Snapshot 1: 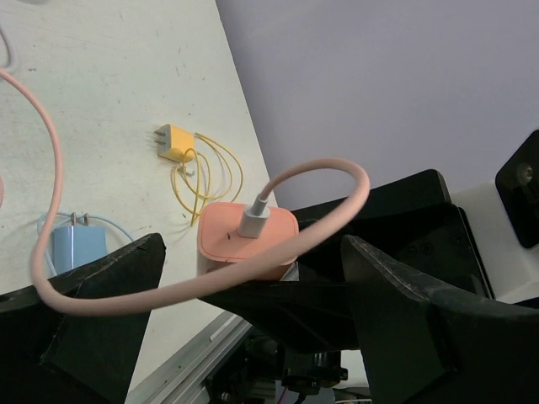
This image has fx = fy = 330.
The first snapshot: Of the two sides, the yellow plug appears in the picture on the left.
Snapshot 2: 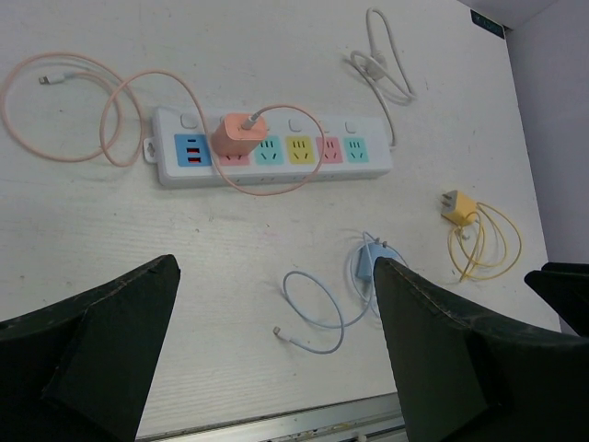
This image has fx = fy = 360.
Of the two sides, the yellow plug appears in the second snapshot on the right.
